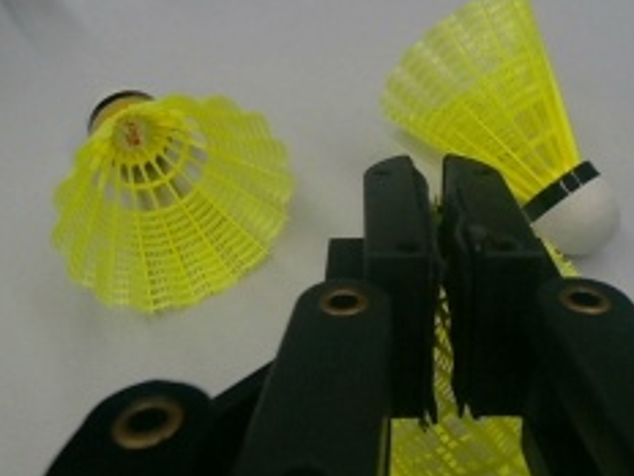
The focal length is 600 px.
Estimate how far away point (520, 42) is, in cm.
18.1
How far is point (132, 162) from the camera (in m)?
0.20
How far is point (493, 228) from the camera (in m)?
0.09
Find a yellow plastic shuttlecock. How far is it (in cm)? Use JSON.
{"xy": [173, 192], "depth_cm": 19.8}
